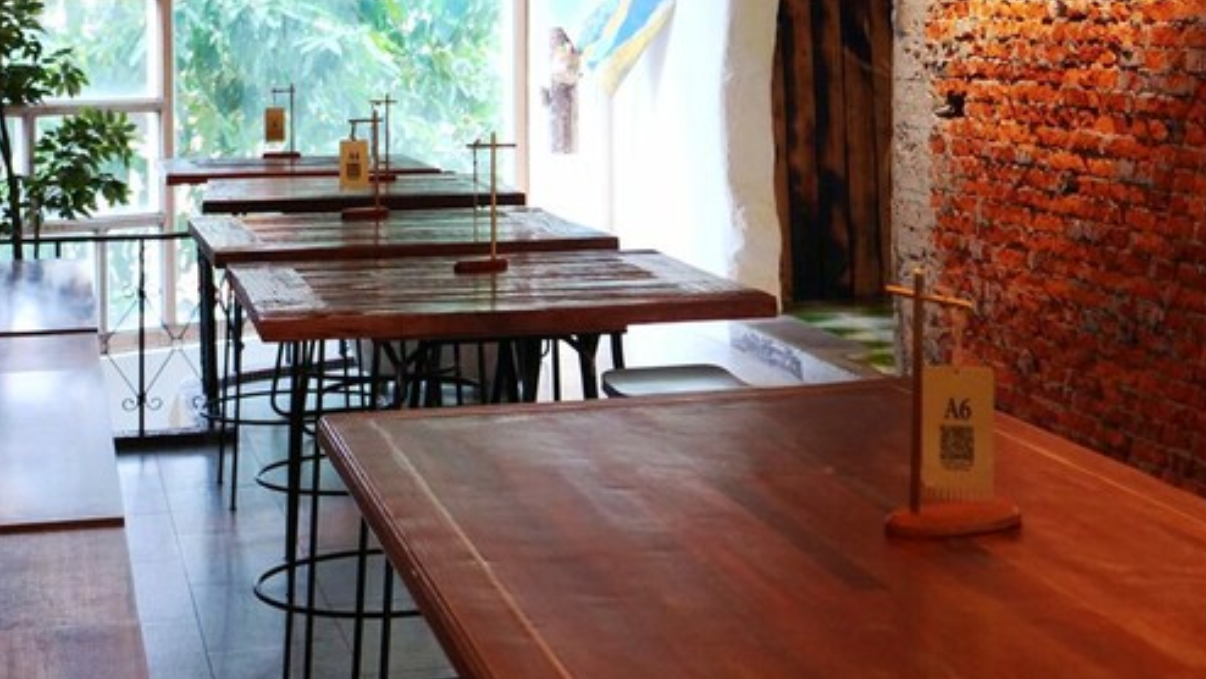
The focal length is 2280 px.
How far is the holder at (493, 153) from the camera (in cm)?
356.1
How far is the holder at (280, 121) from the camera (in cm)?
626.2
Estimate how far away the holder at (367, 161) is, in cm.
477.8
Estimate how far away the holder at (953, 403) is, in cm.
184.6
